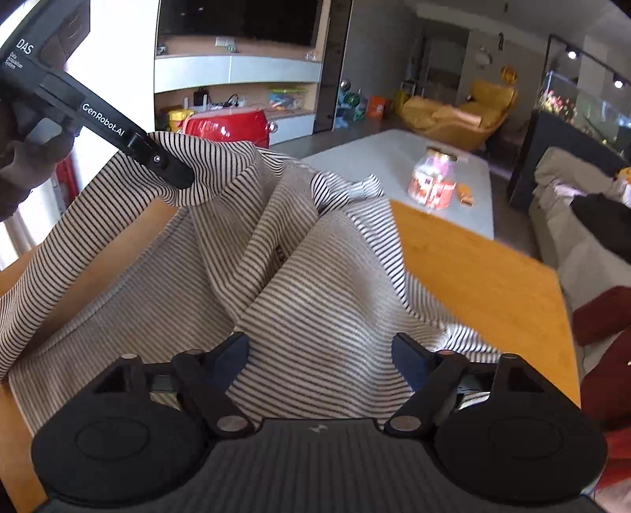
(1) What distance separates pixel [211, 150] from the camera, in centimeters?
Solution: 16.8 cm
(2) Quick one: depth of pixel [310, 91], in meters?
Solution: 2.410 m
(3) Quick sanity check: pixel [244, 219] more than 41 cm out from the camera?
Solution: no
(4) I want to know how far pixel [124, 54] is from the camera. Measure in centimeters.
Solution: 91.6 cm
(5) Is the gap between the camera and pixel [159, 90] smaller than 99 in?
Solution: yes
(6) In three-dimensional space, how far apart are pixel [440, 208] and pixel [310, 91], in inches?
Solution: 91.0 in
